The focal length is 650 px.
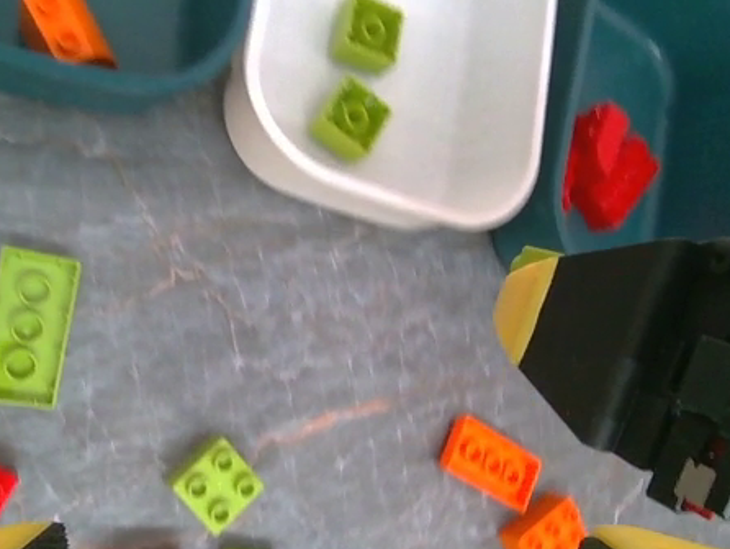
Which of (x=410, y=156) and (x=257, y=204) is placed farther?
(x=410, y=156)

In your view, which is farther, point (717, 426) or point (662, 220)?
point (662, 220)

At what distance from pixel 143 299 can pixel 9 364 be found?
0.214 ft

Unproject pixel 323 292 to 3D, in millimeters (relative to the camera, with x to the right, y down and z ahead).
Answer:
(-23, 10, 344)

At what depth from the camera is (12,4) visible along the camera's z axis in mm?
280

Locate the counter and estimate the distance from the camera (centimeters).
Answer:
[339, 331], 34.6 centimeters

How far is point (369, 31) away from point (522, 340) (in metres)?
0.22

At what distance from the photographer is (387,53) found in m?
0.36

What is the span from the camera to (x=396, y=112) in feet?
1.25

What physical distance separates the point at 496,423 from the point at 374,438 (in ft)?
0.29

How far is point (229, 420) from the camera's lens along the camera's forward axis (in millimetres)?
308

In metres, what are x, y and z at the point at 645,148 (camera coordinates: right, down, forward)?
(0.190, -0.085, 0.458)

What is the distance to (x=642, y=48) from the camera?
1.649ft

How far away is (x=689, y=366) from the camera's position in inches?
5.99

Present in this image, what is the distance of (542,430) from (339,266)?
0.17 m

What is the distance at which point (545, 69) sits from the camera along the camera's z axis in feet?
1.17

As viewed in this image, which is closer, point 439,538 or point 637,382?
point 637,382

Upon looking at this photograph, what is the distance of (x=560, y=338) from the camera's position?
0.636ft
